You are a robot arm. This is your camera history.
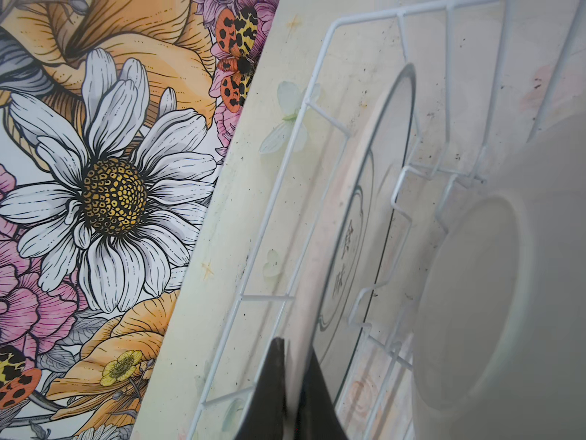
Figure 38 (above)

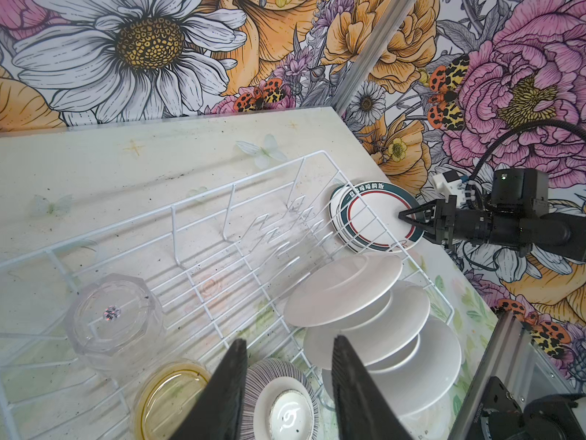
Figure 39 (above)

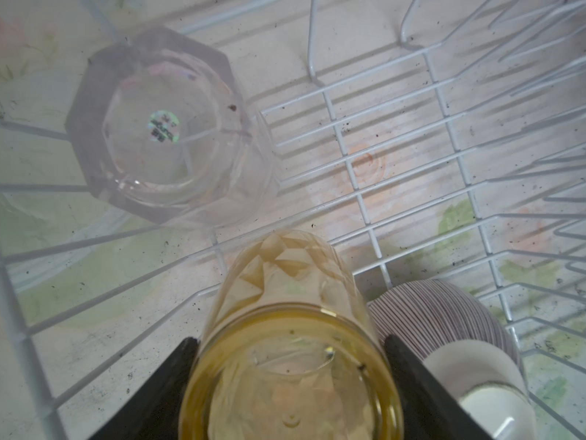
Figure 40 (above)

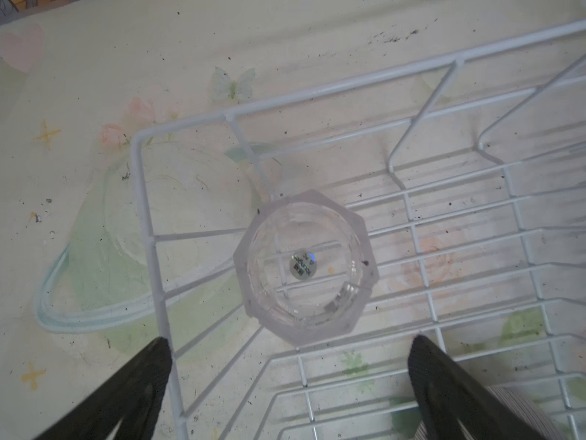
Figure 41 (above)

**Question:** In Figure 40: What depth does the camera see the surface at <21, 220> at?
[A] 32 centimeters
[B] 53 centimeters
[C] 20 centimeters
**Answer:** C

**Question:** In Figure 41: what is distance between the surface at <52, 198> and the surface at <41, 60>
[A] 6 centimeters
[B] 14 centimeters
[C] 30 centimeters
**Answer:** B

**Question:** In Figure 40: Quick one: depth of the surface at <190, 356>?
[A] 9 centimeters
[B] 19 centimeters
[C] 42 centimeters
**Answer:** A

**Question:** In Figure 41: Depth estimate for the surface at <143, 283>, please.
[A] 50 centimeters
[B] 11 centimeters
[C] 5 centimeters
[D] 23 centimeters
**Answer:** D

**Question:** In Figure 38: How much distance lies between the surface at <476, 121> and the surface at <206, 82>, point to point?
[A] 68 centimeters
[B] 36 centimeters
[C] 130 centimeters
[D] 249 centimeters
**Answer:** B

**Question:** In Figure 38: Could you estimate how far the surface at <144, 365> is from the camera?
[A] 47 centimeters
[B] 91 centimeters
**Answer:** A

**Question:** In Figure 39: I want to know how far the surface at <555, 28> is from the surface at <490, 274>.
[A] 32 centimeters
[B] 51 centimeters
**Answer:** B

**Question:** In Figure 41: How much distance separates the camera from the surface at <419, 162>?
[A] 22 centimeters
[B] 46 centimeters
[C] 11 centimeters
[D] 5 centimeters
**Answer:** A

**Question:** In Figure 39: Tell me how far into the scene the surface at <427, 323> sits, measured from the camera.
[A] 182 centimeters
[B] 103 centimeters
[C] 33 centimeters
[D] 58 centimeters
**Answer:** C

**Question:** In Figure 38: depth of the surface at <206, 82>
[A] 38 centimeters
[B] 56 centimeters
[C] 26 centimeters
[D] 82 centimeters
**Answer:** A

